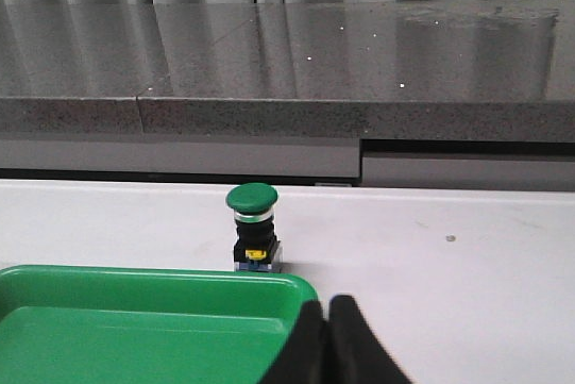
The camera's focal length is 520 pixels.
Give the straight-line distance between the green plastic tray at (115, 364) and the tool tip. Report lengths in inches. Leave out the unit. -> 10.9
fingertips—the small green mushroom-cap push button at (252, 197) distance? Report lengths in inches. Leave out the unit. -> 10.7
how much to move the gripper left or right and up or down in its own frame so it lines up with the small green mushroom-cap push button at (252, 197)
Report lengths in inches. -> 2.2 left, 2.5 down
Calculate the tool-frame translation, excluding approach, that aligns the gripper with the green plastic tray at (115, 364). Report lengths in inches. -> 5.5 left, 6.0 down
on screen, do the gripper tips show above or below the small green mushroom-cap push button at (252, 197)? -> below
